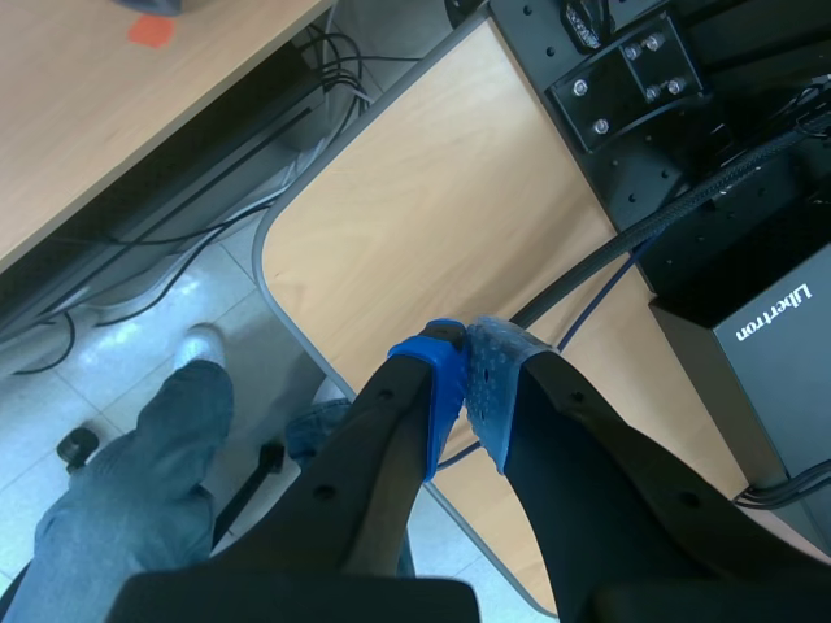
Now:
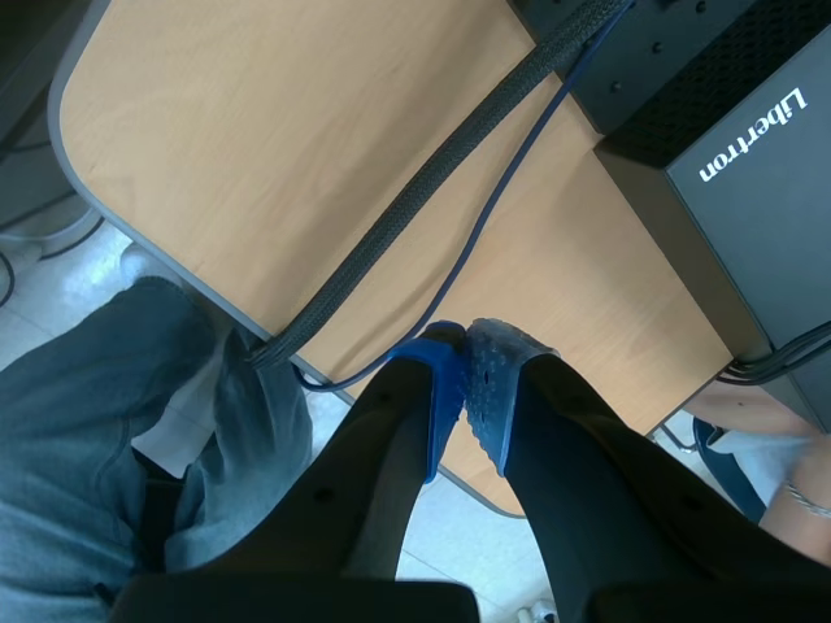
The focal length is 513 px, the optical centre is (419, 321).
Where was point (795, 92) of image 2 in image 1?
[803, 286]
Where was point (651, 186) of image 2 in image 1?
[696, 338]
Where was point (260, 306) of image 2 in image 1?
hidden
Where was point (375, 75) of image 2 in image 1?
[497, 235]
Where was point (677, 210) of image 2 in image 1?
[716, 359]
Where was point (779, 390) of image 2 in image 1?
[791, 515]
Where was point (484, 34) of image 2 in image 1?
[578, 216]
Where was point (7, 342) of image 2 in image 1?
[39, 400]
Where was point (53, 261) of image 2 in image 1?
[105, 329]
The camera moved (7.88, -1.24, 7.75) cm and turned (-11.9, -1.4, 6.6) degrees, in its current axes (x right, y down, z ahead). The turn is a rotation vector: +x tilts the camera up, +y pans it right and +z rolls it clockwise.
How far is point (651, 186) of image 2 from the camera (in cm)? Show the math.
In image 1: (696, 338)
Lens distortion: small
Corrected for the turn = (696, 338) rotated by (11.9, 1.4, -6.6) degrees = (713, 196)
Disparity in x = 713 - 651 = 62 px
Pixels from centre = 713 - 419 = 294 px
Depth = (focal length * move right - pixels from centre * move ahead) / disparity = (513 * 7.88 - 294 * 7.75) / 62 = (4042.44 - 2278.5) / 62 = 1763.94 / 62 = 28.5 cm
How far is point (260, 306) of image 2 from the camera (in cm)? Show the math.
In image 1: hidden, so can't triangulate
Depth by eye ≈ 32.6 cm
